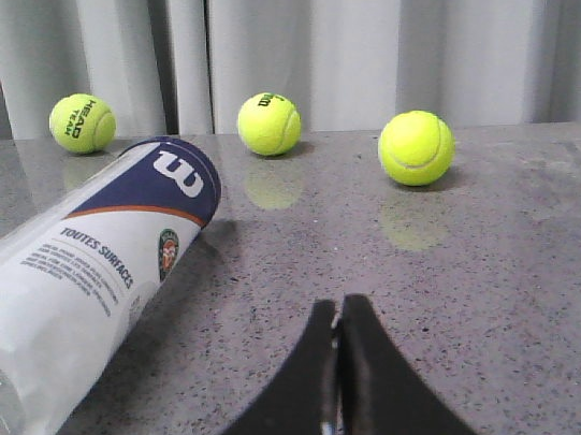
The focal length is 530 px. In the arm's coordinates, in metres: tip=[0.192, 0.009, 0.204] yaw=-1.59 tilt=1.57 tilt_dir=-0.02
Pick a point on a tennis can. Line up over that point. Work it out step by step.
Tennis can: pixel (97, 259)
Going straight down, the gripper lands: below the image
Offset right in the image ≈ -0.116 m
Offset up in the image ≈ 0.114 m
Image right, in the arm's axes = (cos(yaw), sin(yaw)) = (cos(-1.59), sin(-1.59)) = (-0.019, -1.000)
Image up, in the arm's axes = (-sin(yaw), cos(yaw)) = (1.000, -0.019)
Move = offset right · image right + offset up · image up = -0.116 · (-0.019, -1.000) + 0.114 · (1.000, -0.019) = (0.116, 0.114) m
Goal = tip + move = (0.192, 0.009) + (0.116, 0.114) = (0.308, 0.123) m
Length of the move = √(0.116² + 0.114²) = 0.163 m
Already lined up (within 0.02 m)? 0.163 ≥ 0.02, so no
